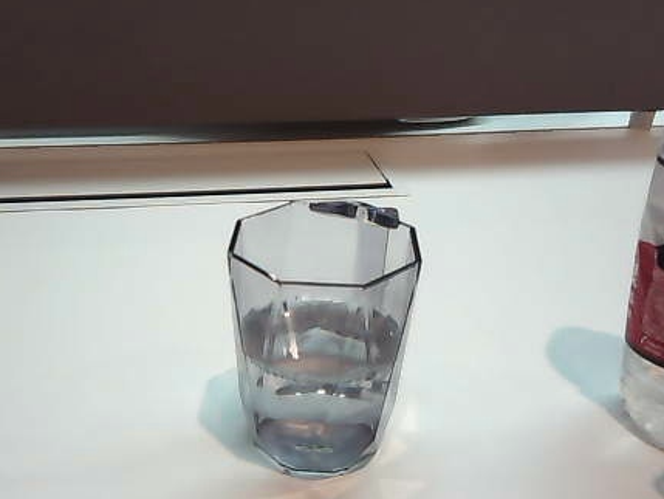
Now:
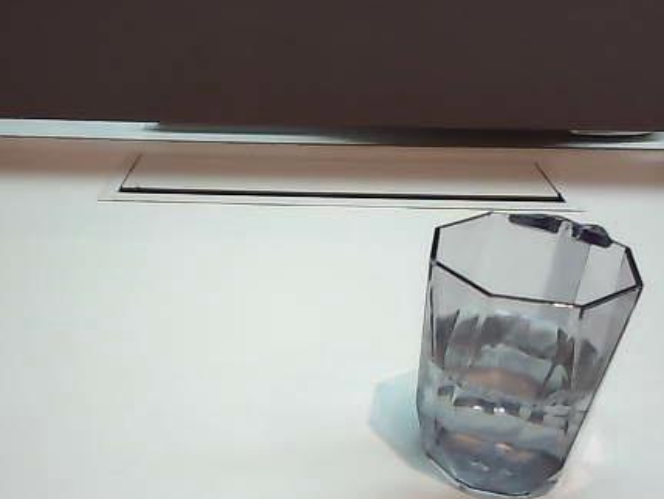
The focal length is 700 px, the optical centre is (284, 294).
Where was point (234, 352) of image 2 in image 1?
[60, 363]
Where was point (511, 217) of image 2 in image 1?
[311, 206]
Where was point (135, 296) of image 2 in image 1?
out of view
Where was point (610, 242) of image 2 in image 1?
[398, 223]
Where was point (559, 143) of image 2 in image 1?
[387, 132]
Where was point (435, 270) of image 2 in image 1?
[233, 262]
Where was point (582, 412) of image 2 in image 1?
[386, 383]
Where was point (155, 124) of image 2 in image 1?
out of view
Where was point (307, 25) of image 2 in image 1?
[127, 24]
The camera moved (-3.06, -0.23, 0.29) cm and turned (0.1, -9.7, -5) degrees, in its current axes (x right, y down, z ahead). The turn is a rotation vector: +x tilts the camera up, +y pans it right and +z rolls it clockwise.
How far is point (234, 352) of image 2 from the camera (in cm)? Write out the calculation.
Match in image 1: (60, 363)
Lens distortion: small
Without the rotation = (60, 363) rotated by (-0.1, 9.7, 5) degrees = (180, 348)
Disparity in x = 180 - 234 = -54 px
Pixels from centre = 180 - 284 = -104 px
Depth = (focal length · move right - pixels from centre · move ahead) / disparity = (700 · (-3.06) - (-104) · 0.29) / (-54) = (-2142 - (-30.16)) / (-54) = -2111.84 / (-54) = 39.1 cm
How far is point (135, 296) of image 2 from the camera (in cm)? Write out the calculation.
Match in image 1: out of view, so can't triangulate
Estimated depth ≈ 45.3 cm
